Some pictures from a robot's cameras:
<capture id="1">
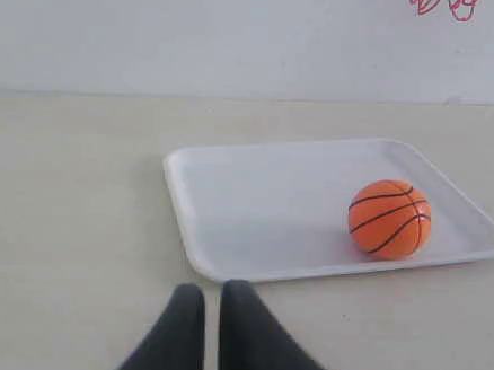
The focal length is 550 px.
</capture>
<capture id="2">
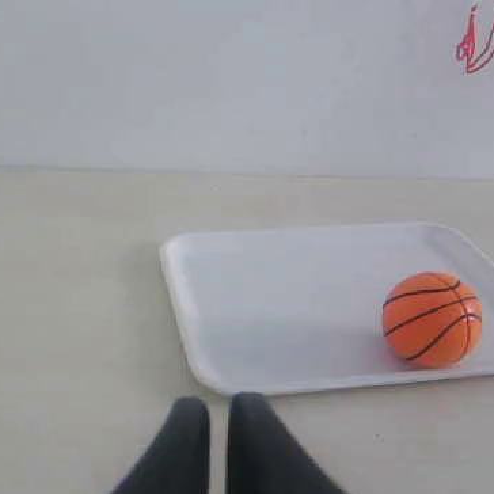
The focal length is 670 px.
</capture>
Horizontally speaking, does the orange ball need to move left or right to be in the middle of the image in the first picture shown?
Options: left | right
left
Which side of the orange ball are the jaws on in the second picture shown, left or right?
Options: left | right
left
